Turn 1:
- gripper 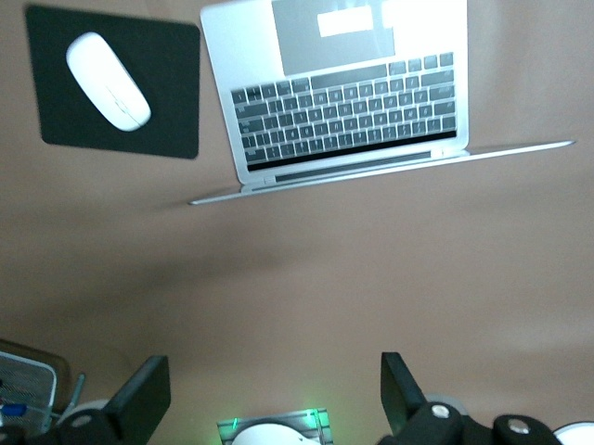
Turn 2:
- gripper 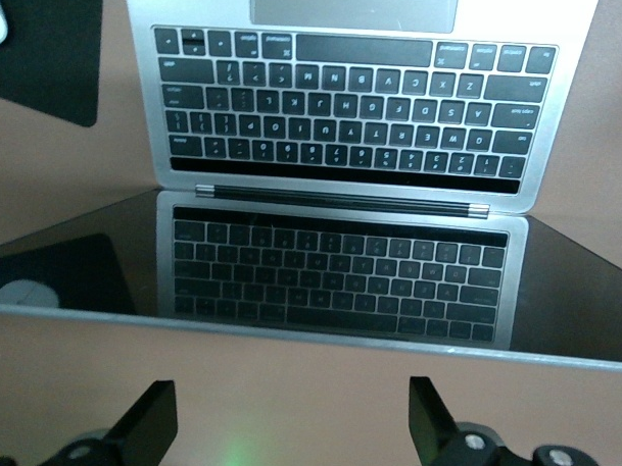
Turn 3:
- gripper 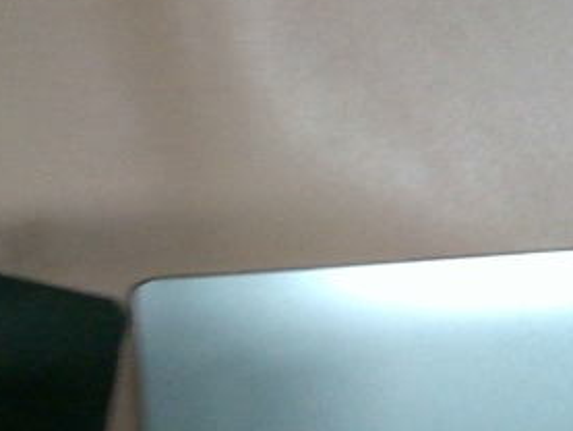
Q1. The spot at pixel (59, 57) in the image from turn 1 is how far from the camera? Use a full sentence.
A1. The spot at pixel (59, 57) in the image from turn 1 is at a depth of 43.8 cm.

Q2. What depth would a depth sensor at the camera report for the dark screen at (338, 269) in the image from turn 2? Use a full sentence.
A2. The dark screen at (338, 269) in the image from turn 2 has a depth from the camera of 25.7 cm.

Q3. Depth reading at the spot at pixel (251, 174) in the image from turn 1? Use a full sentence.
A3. The spot at pixel (251, 174) in the image from turn 1 sits 47.9 cm from the camera.

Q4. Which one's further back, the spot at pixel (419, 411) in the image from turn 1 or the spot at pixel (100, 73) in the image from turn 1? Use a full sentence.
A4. Ranking the spot at pixel (419, 411) in the image from turn 1 and the spot at pixel (100, 73) in the image from turn 1 by depth, the farther comes out as the spot at pixel (100, 73) in the image from turn 1.

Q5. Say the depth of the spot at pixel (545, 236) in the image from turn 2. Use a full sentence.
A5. The estimated depth of the spot at pixel (545, 236) in the image from turn 2 from the camera is 29.4 cm.

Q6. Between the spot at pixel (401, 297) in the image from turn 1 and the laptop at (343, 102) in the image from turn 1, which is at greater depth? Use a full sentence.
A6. Out of the spot at pixel (401, 297) in the image from turn 1 and the laptop at (343, 102) in the image from turn 1, the one further from the camera is the spot at pixel (401, 297) in the image from turn 1.

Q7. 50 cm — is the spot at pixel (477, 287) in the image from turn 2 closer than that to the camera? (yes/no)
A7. Yes

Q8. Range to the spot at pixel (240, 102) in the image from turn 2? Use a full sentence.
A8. The picture puts the spot at pixel (240, 102) in the image from turn 2 at a depth of 29.4 cm.

